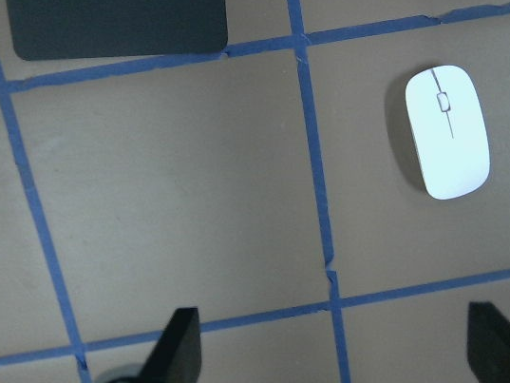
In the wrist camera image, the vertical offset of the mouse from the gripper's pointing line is 0.08 metres up.
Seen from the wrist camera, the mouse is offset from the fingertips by 0.10 metres to the right.
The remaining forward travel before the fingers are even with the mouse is 0.20 metres.
